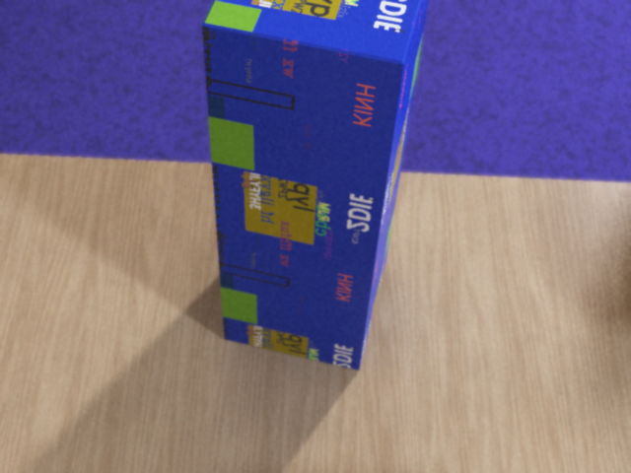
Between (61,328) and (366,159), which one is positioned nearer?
(366,159)

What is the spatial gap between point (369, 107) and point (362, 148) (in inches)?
0.81

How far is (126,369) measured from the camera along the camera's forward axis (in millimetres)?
470

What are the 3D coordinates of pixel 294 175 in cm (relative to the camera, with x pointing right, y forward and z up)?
(-0.8, 37.2, 2.3)

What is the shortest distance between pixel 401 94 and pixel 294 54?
41 millimetres

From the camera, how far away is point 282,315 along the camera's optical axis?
0.452 m

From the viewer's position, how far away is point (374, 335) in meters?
0.487

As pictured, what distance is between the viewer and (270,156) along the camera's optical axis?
36.6 centimetres

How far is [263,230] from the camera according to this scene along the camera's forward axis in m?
0.403

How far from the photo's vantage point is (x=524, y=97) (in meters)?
1.616

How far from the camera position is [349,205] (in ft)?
1.239

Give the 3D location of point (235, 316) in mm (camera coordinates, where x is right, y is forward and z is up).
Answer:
(-38, 462, -38)

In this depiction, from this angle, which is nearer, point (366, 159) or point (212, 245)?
point (366, 159)

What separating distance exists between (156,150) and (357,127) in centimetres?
120.3

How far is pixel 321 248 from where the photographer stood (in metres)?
0.404

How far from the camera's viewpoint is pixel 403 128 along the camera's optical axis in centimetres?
40.0

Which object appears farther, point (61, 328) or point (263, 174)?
point (61, 328)

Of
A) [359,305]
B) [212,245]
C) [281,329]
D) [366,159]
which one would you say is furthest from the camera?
[212,245]

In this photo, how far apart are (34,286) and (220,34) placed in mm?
225

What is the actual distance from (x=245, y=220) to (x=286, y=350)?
9.8 centimetres

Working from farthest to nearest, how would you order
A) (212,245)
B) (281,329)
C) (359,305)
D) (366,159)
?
(212,245)
(281,329)
(359,305)
(366,159)

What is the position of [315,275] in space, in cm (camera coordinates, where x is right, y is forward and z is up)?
(0.0, 42.0, -1.7)

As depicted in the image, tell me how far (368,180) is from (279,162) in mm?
34
